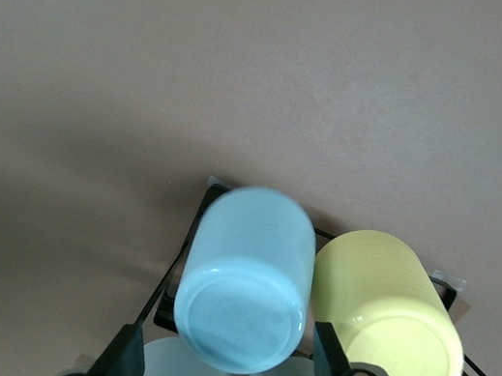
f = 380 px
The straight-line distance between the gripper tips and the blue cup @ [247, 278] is 2.8 cm.
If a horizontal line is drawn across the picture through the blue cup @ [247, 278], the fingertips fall below it.
